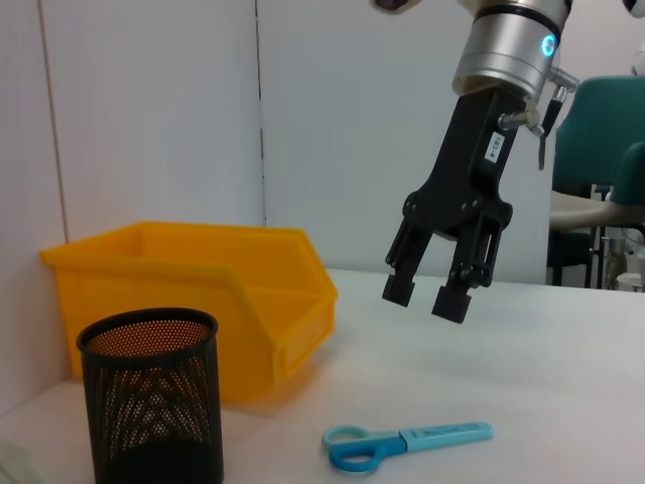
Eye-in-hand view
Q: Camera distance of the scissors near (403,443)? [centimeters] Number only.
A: 42.3
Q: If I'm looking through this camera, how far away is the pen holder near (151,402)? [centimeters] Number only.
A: 35.0
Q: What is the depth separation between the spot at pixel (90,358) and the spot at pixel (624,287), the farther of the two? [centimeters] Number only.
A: 175.8
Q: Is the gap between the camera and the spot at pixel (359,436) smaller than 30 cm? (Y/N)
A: N.
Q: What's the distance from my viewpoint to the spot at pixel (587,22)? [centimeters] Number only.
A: 213.7
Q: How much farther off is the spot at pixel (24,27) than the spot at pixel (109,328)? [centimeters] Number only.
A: 9.6
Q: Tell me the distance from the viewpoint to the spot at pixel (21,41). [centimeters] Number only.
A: 48.5
